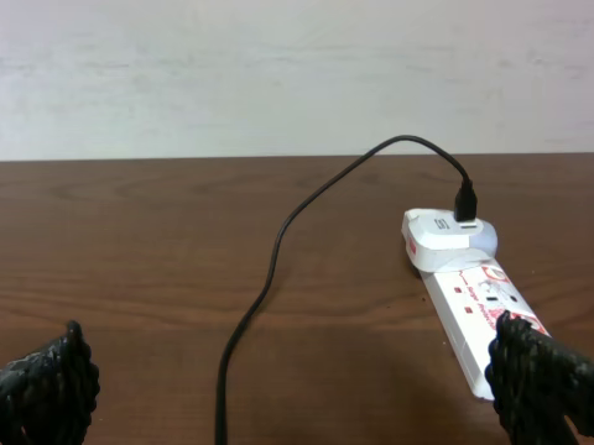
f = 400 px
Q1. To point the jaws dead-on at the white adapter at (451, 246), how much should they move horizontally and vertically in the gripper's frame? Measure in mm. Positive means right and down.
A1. [+133, +81]

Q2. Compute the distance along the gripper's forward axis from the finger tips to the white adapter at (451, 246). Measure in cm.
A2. 21.3

